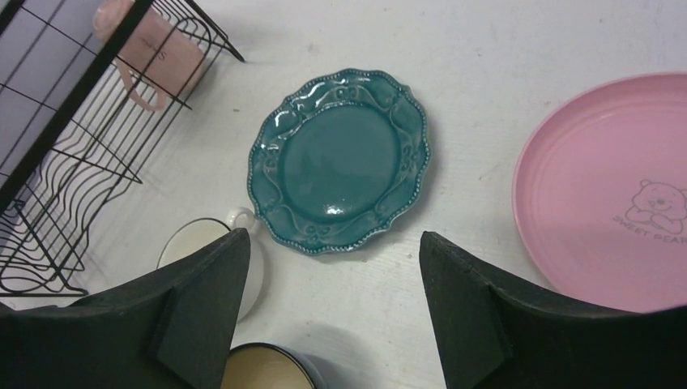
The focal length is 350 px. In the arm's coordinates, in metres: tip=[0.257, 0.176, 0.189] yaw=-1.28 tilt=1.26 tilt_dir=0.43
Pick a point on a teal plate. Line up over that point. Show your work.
Teal plate: pixel (339, 157)
Where the gripper would land: (419, 283)
Error right in the image: about -0.072 m
Error up in the image: about 0.132 m
Image right, in the arm's axes = (cos(yaw), sin(yaw)) = (cos(-1.28), sin(-1.28)) = (0.287, -0.958)
Image up, in the arm's axes = (-sin(yaw), cos(yaw)) = (0.958, 0.287)
Move = error right * image right + error up * image up = -0.072 * (0.287, -0.958) + 0.132 * (0.958, 0.287) = (0.106, 0.107) m
Target = tip + move = (0.257, 0.176) + (0.106, 0.107) = (0.363, 0.283) m
Distance to move = sqrt(0.106^2 + 0.107^2) = 0.151 m
Already lined up (within 0.02 m)? 0.151 >= 0.02, so no
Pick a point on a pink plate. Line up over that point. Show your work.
Pink plate: pixel (599, 184)
Where the gripper would land: (419, 283)
Error right in the image: about 0.149 m
Error up in the image: about 0.069 m
Image right, in the arm's axes = (cos(yaw), sin(yaw)) = (cos(-1.28), sin(-1.28)) = (0.287, -0.958)
Image up, in the arm's axes = (-sin(yaw), cos(yaw)) = (0.958, 0.287)
Move = error right * image right + error up * image up = 0.149 * (0.287, -0.958) + 0.069 * (0.958, 0.287) = (0.109, -0.123) m
Target = tip + move = (0.257, 0.176) + (0.109, -0.123) = (0.366, 0.053) m
Distance to move = sqrt(0.109^2 + (-0.123)^2) = 0.164 m
Already lined up (within 0.02 m)? 0.164 >= 0.02, so no
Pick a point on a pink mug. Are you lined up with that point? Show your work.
Pink mug: pixel (175, 69)
Where the gripper would land: (419, 283)
Error right in the image: about -0.284 m
Error up in the image: about 0.278 m
Image right, in the arm's axes = (cos(yaw), sin(yaw)) = (cos(-1.28), sin(-1.28)) = (0.287, -0.958)
Image up, in the arm's axes = (-sin(yaw), cos(yaw)) = (0.958, 0.287)
Move = error right * image right + error up * image up = -0.284 * (0.287, -0.958) + 0.278 * (0.958, 0.287) = (0.185, 0.352) m
Target = tip + move = (0.257, 0.176) + (0.185, 0.352) = (0.442, 0.528) m
Distance to move = sqrt(0.185^2 + 0.352^2) = 0.398 m
Lined up (within 0.02 m)? 0.398 >= 0.02, so no
